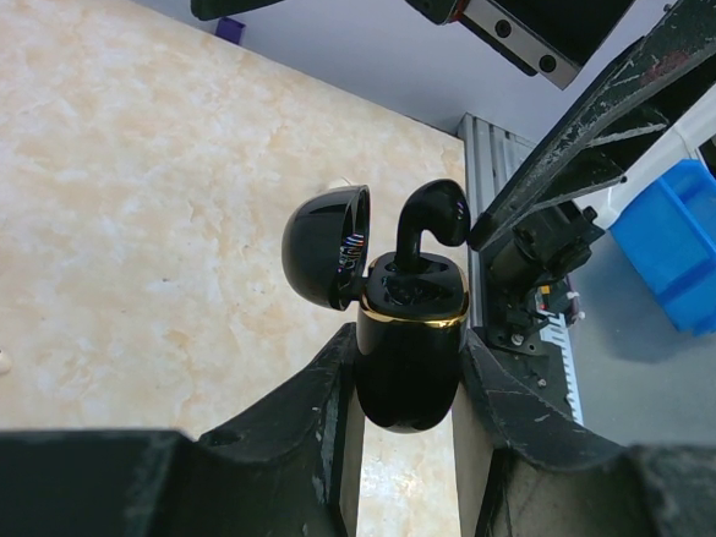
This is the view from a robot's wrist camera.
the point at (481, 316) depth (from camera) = 22.8 in
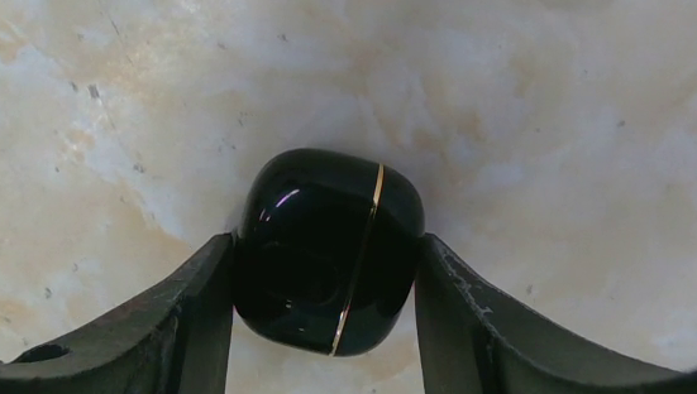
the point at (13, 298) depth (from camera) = 6.0 in
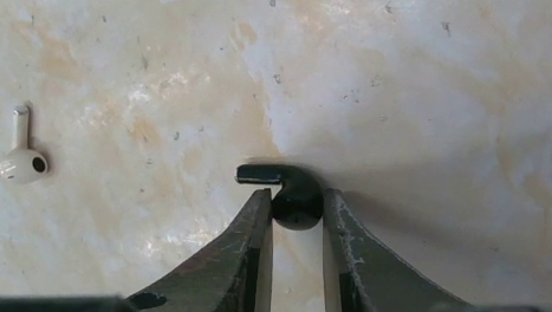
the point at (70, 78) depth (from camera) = 7.8 in
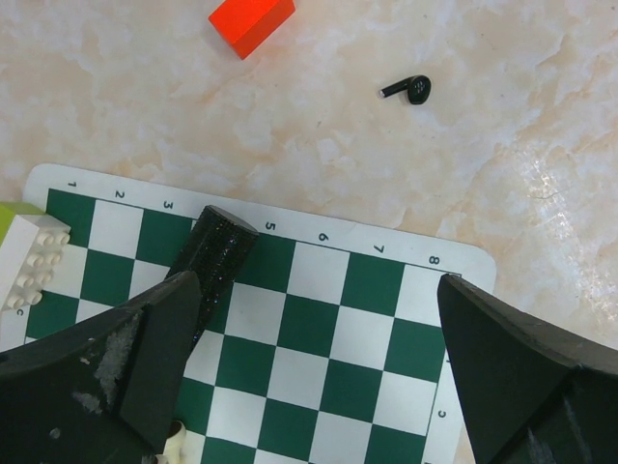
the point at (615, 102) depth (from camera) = 10.2 in
